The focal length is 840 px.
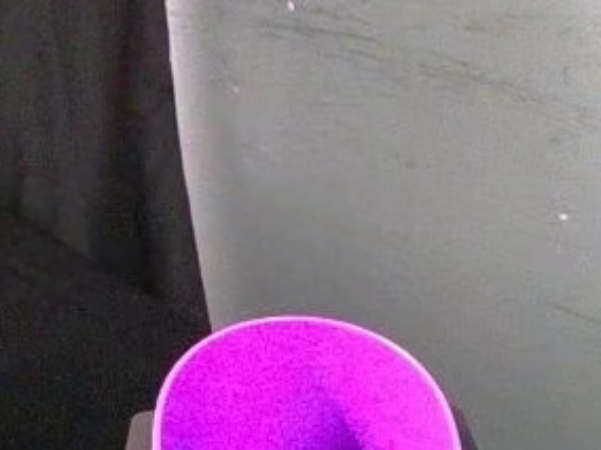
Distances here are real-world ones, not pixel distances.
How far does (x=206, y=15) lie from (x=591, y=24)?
451 mm

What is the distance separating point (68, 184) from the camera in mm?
989

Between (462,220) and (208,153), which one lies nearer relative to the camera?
(462,220)

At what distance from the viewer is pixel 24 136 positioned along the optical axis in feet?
3.129

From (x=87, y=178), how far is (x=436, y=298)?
1.407 feet

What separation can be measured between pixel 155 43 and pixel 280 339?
30.46 inches

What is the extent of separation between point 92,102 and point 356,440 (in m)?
0.846

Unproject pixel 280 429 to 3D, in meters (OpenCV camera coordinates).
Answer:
(-0.004, 0.040, 0.167)

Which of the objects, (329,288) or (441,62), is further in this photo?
(329,288)

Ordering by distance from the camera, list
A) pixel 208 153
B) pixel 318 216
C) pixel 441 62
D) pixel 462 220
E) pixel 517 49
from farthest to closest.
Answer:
1. pixel 208 153
2. pixel 318 216
3. pixel 462 220
4. pixel 441 62
5. pixel 517 49

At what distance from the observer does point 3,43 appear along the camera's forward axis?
0.897 meters

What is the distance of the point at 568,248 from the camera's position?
75.0cm

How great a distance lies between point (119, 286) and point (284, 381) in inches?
21.96

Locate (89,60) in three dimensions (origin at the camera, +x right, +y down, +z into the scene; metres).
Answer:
(-0.242, -0.189, 0.931)

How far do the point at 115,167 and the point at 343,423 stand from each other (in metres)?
0.842

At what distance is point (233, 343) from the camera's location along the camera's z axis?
15.8 cm

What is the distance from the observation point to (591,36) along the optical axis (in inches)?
26.22

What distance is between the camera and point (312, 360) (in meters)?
0.162

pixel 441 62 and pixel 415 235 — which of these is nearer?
pixel 441 62

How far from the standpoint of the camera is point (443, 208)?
2.707ft

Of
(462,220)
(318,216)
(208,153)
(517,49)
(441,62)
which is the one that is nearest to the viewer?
(517,49)

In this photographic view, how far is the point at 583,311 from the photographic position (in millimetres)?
765

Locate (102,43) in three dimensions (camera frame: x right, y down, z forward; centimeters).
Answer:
(-22.4, -20.6, 91.9)
